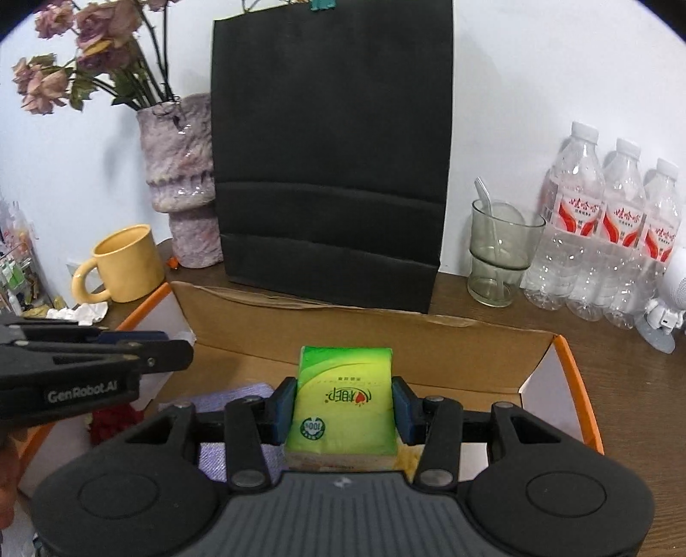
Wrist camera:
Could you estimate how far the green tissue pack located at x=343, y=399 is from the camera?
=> About 131 mm
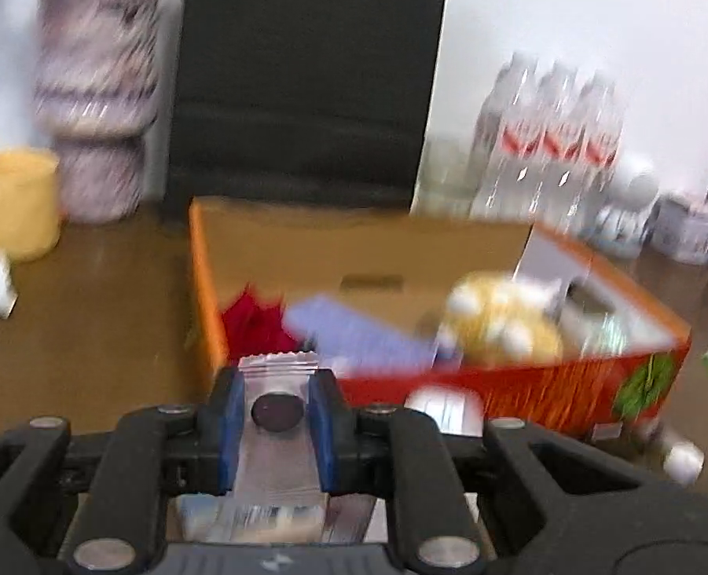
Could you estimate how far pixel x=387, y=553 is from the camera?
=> About 65 mm
